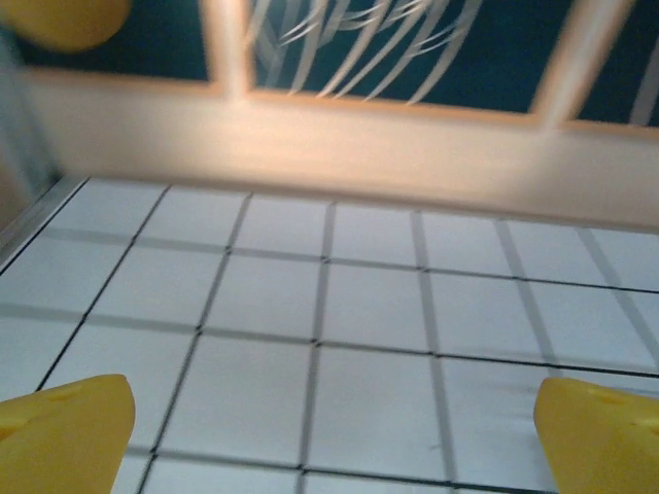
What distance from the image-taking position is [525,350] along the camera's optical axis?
347mm

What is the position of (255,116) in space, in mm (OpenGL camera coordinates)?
(-82, 151, -464)

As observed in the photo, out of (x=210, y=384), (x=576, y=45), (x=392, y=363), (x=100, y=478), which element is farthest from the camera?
(x=576, y=45)

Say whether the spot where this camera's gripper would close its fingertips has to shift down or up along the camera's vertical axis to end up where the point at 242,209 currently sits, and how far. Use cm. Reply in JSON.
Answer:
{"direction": "up", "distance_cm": 8.0}

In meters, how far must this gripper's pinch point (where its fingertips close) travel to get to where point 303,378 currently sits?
0.232

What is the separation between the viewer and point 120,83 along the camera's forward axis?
1.475 ft

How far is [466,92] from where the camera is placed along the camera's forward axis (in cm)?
42.9

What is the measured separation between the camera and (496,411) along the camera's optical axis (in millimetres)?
306

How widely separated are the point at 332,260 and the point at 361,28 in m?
0.232

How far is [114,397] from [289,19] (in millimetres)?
404

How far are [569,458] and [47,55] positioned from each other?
0.556 meters

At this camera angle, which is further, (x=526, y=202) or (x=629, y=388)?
(x=526, y=202)

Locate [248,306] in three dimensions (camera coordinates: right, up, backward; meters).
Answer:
(-0.071, -0.051, -0.365)

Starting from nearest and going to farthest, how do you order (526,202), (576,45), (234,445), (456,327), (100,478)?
1. (100,478)
2. (234,445)
3. (456,327)
4. (576,45)
5. (526,202)

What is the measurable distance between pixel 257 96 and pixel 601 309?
16.30 inches

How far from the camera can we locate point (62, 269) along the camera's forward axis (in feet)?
1.257

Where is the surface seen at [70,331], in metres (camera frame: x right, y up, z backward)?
(-0.212, -0.068, -0.333)

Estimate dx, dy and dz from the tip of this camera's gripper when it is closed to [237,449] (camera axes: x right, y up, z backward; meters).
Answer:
(-0.062, -0.101, -0.180)

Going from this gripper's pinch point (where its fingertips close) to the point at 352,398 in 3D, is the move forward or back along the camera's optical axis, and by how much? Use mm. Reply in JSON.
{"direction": "forward", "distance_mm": 212}

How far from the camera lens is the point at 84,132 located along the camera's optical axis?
0.490 meters

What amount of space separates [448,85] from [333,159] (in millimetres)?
151

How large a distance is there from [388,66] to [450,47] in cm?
6.3

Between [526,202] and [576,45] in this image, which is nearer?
[576,45]

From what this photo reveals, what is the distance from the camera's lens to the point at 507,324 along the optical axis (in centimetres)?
36.7

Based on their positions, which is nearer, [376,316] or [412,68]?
[376,316]

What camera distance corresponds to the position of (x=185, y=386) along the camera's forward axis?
305mm

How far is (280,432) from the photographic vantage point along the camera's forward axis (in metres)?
0.284
